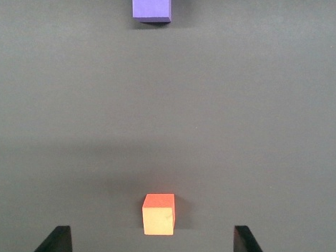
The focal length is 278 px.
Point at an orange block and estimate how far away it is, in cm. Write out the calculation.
Position in the image: (159, 215)
Edge pixels: (158, 193), (158, 234)
Size in pixels = 234 - 193 = 41 px
True size ~ 8.5 cm
Depth = focal length * true size / size in pixels = 278 * 8.5 / 41 = 57.6 cm
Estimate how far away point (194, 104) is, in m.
0.554
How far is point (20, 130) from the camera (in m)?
0.603
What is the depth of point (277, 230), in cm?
60.7
